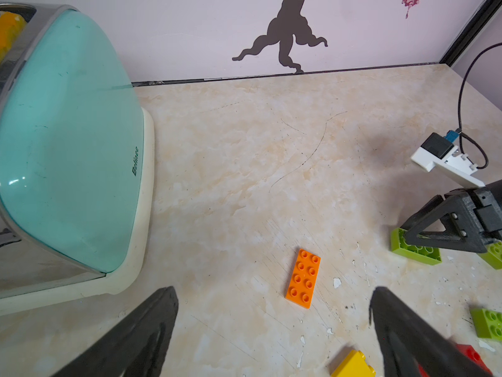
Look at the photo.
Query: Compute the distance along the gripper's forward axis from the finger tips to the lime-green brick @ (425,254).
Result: About 17.2 cm.
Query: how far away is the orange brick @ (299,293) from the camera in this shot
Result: About 26.8 cm.
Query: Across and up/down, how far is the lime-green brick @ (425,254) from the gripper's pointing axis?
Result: 23.3 cm to the right and 14.8 cm down.
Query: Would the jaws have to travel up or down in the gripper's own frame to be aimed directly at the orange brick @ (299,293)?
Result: Down.
